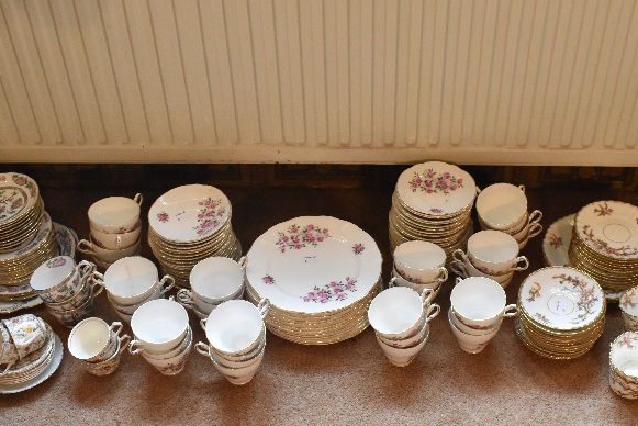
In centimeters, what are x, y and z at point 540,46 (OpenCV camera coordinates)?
(53, -39, 210)

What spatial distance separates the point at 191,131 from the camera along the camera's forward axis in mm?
2326

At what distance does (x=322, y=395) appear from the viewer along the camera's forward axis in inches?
81.2

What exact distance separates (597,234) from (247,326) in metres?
0.91

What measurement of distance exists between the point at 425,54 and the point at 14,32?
0.96 metres

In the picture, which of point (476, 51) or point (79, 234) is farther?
point (79, 234)

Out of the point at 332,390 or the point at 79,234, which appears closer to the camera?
the point at 332,390

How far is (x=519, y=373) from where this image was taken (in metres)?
2.08

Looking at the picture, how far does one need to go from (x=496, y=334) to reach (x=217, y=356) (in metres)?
0.69

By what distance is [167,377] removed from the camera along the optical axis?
2.13 m

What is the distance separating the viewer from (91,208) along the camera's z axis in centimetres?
234

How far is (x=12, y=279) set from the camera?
7.55ft

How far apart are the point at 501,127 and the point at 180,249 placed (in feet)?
2.84

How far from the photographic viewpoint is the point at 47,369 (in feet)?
7.03

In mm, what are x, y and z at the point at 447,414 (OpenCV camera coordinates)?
(292, 458, 2001)

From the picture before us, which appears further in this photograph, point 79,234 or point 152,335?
point 79,234

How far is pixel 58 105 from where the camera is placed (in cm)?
229

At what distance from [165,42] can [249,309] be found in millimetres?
659

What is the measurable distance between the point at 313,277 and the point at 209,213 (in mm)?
325

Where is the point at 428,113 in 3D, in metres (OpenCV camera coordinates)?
(0.28, -0.25, 2.25)

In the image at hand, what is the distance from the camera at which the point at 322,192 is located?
260 cm
